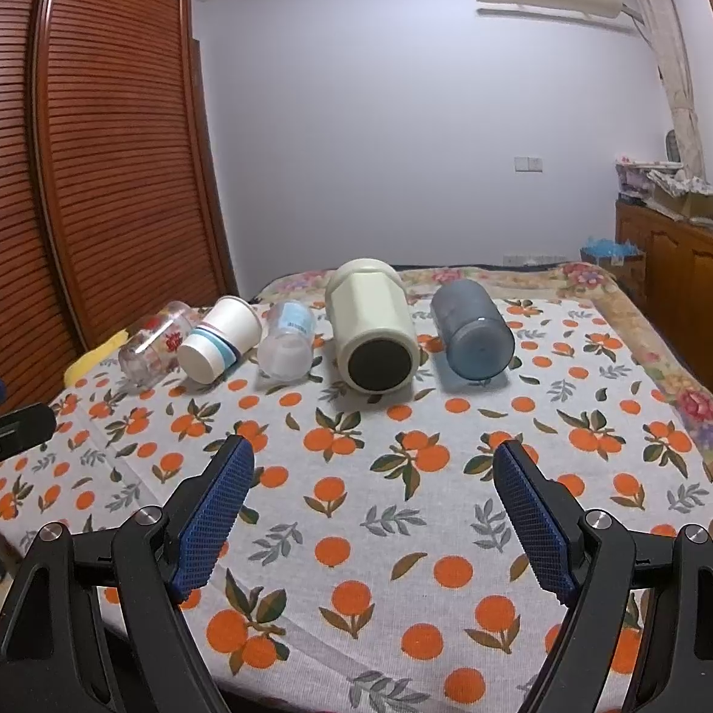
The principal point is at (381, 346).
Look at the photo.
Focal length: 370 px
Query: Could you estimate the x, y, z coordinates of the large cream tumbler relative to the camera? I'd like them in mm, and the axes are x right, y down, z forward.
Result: [2, -6, 294]
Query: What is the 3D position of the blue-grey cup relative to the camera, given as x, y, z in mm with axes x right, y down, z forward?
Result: [84, -4, 308]
